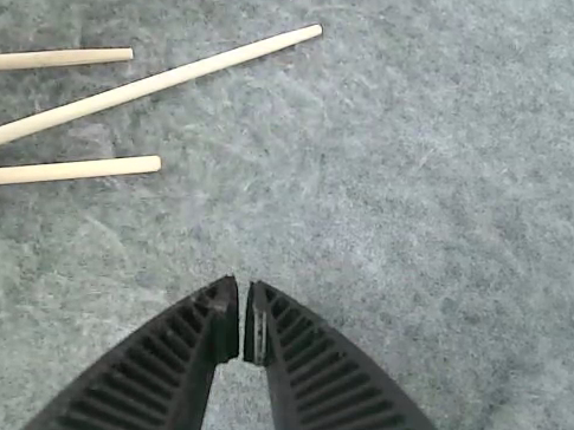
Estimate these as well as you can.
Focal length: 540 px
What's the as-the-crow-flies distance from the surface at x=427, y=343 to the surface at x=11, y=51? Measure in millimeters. about 186 millimeters
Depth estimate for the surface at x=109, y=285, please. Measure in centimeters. about 17.8 centimeters
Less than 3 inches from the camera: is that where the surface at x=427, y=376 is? no
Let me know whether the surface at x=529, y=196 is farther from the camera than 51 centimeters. no
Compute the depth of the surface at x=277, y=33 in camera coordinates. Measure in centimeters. about 21.7 centimeters
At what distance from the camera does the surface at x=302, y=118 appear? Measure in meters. about 0.208 meters
